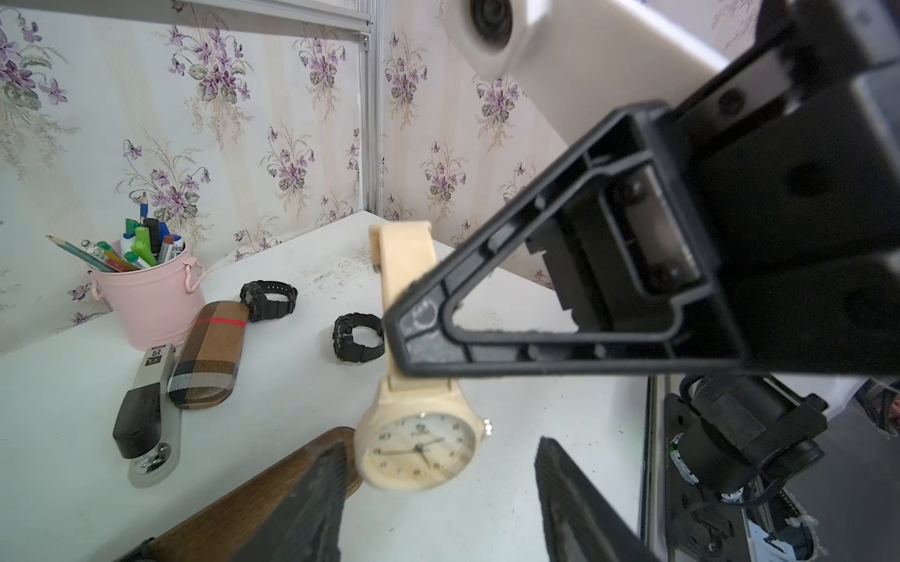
How wide do my fingers need to spread to hold the plaid cylinder?
Answer:
0.068 m.
Give the true size of the stapler along its longest axis.
Answer:
0.142 m.
the stapler, width
Answer:
0.061 m.
Of the stapler and the cream watch, which sits deeper in the scene?
Answer:
The stapler.
Give the depth of the plaid cylinder relative to the camera.
Answer:
0.351 m.
